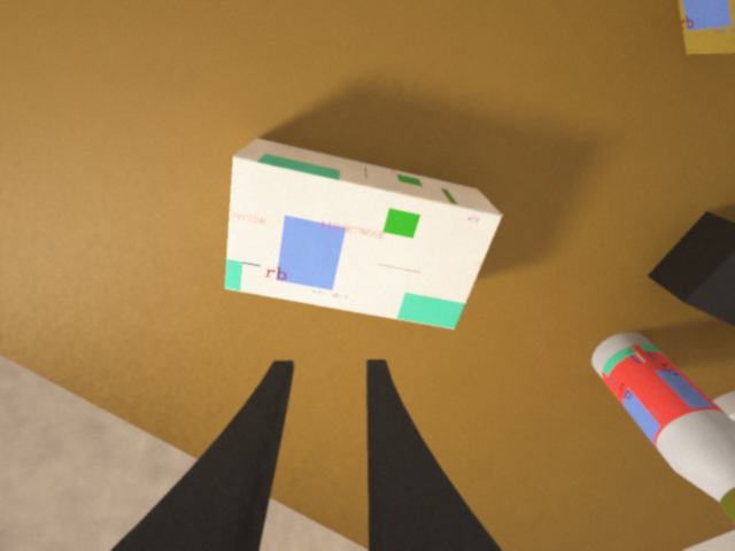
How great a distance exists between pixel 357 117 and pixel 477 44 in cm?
7.4

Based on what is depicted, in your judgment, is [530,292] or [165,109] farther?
[530,292]

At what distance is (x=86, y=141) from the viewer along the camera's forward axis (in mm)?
225

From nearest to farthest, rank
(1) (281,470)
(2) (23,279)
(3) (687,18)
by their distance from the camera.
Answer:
(3) (687,18), (2) (23,279), (1) (281,470)

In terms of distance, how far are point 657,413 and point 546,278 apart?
0.11m

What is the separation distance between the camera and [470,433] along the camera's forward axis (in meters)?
0.36

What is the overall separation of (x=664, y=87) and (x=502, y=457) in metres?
0.33

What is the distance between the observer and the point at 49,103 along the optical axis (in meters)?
0.21

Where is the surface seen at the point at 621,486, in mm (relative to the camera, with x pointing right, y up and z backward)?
(265, -220, -402)

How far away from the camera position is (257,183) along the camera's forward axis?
0.622 ft

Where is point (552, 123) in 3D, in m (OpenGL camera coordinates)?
(0.109, 0.090, -0.227)

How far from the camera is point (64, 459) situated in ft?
1.59

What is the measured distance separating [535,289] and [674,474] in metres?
0.29

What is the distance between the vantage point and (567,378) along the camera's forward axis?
326 millimetres

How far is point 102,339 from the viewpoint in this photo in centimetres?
29.4

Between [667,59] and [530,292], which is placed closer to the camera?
[667,59]

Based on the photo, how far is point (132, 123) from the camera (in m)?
0.22
